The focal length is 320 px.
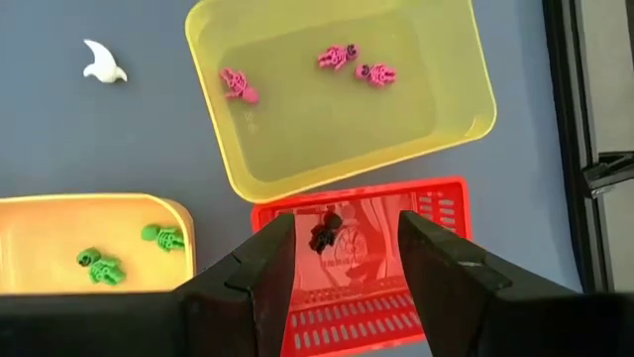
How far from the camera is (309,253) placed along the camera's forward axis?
0.271m

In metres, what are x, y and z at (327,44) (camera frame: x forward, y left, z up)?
(0.266, -0.010, 0.111)

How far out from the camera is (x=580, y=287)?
307 mm

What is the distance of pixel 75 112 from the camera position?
241mm

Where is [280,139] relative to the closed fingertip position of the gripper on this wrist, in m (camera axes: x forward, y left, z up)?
(0.154, 0.039, 0.050)

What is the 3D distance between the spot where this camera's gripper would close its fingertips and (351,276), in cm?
18.0

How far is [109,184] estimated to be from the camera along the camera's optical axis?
0.246 meters

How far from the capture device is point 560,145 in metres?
0.301

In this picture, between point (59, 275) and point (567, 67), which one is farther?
point (567, 67)

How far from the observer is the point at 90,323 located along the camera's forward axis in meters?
0.035

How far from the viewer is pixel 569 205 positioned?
30.1cm

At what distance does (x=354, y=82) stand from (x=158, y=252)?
208mm

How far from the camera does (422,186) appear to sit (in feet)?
0.753

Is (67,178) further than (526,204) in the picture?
No

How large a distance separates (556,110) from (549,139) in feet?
0.091

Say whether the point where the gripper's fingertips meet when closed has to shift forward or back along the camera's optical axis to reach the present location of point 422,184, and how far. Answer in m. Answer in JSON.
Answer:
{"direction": "forward", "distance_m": 0.116}

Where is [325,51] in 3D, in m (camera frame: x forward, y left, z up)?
(0.266, -0.008, 0.105)

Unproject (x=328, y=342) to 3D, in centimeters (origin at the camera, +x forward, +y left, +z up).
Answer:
(23.1, -0.9, -11.8)

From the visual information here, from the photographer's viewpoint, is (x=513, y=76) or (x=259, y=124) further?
(x=513, y=76)

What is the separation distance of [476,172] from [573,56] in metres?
0.131

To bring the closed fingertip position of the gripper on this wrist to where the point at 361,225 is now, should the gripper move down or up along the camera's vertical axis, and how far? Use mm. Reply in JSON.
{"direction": "down", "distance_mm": 22}

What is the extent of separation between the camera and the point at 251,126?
26.0 cm

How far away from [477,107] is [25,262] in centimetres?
35.2

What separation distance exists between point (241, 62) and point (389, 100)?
12.6cm
